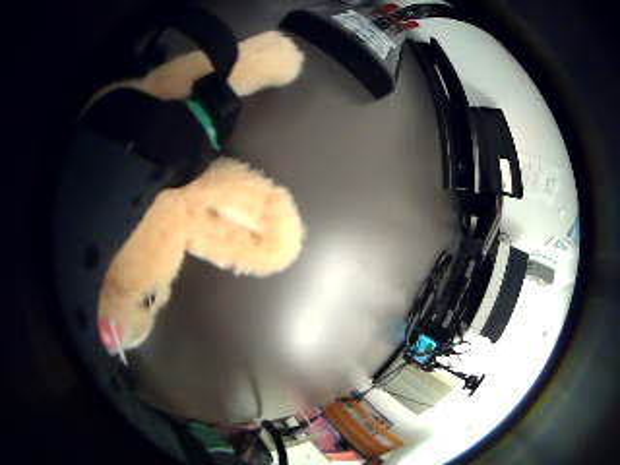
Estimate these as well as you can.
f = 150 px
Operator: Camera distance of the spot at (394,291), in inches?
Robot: 5.9 in
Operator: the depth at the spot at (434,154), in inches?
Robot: 5.4 in
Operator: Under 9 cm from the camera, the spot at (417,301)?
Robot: no
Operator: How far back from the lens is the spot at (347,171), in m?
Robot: 0.081 m
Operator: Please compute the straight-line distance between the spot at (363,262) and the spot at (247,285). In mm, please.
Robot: 81 mm
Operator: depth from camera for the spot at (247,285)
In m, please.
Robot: 0.068 m
